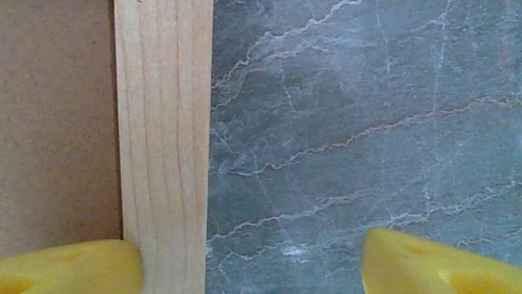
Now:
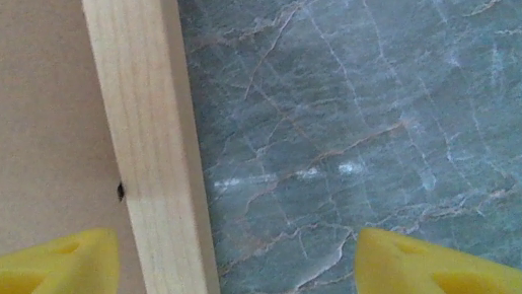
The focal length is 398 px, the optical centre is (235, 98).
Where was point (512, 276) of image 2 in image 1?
on the gripper
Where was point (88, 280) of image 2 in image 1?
on the gripper
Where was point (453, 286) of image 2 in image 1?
on the gripper
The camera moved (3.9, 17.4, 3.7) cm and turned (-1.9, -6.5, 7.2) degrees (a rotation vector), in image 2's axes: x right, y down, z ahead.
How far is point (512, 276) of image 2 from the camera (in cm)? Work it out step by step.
In image 1: it moves with the camera, so can't triangulate
Depth ≈ 6.8 cm
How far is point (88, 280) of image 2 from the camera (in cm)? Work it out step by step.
In image 1: it moves with the camera, so can't triangulate
Depth ≈ 7.8 cm
